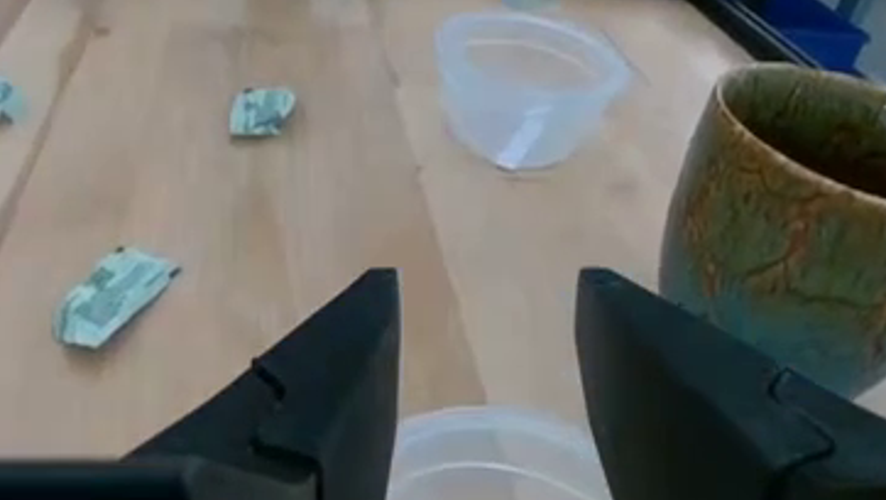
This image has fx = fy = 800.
What forward distance along the tool axis separates the fingertips from the cup at (848, 199)? Measure in cm.
Close to 11.7 cm.

how far left-right is the cup at (848, 199) relative to the hand
Measure in cm.
From here, 11.7 cm to the right.

